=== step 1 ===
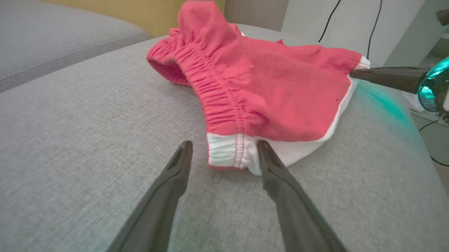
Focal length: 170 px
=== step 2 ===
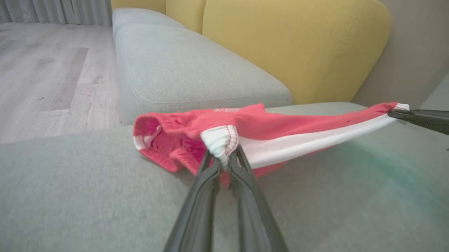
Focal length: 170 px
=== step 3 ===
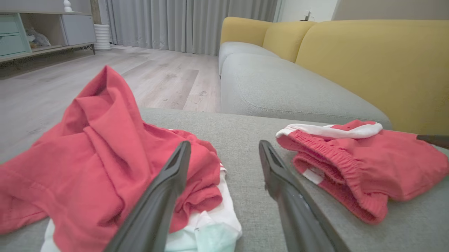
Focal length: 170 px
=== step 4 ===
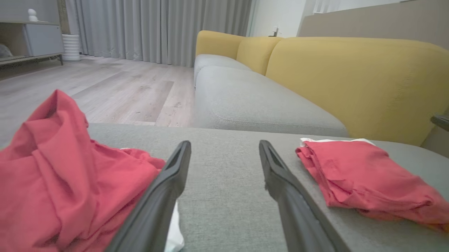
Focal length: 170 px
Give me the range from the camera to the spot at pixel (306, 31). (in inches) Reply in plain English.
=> Measured from the camera, the spot at pixel (306, 31) is 59.8 in away.
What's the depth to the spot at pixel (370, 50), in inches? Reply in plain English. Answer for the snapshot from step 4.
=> The distance from the camera to the spot at pixel (370, 50) comes out to 25.5 in.
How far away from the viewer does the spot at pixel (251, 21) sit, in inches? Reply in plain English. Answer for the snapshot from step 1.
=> The spot at pixel (251, 21) has a depth from the camera of 26.7 in.
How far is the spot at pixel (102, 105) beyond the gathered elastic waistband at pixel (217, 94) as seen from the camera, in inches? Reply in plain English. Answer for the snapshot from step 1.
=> Seen from the camera, the spot at pixel (102, 105) lies further off than the gathered elastic waistband at pixel (217, 94) by about 1.7 in.
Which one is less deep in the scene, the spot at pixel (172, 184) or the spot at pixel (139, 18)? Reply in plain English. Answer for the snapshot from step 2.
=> Of the spot at pixel (172, 184) and the spot at pixel (139, 18), the camera is closer to the spot at pixel (172, 184).
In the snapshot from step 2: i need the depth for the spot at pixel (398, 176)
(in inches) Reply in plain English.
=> The image puts the spot at pixel (398, 176) at a depth of 10.1 in.
